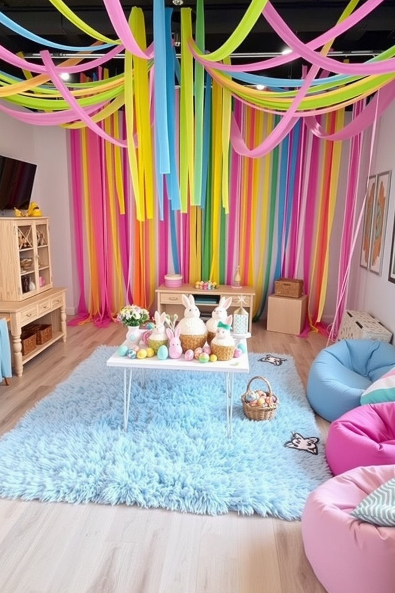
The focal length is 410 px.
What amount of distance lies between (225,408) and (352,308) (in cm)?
262

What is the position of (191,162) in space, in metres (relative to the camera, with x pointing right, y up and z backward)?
(-0.03, 0.74, -2.25)

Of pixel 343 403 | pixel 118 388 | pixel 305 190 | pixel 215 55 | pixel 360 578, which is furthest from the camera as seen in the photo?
pixel 305 190

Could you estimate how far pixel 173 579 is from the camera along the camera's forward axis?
167 cm

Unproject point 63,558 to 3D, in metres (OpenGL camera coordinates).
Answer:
(-0.58, -1.13, -1.77)

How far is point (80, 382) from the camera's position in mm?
3461

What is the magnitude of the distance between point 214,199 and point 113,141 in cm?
214

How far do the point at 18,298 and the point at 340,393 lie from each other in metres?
2.92

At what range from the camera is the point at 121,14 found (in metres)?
1.52

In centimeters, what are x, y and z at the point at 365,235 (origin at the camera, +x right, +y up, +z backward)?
(188, 68, -458)

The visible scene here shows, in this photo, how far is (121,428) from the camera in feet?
8.96

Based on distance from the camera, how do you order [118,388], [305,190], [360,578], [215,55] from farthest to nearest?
[305,190], [118,388], [215,55], [360,578]

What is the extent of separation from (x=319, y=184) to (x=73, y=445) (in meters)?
3.99

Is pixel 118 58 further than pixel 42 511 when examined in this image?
Yes

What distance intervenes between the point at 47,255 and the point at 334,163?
339cm

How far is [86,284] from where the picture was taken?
18.0 ft

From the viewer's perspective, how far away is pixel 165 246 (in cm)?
529

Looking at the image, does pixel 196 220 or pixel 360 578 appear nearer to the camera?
pixel 360 578

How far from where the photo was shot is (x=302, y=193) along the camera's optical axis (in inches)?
195

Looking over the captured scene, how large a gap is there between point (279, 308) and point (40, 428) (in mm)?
3055

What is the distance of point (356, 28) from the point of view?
2.92m

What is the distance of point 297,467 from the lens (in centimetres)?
233

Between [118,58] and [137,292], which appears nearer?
[118,58]
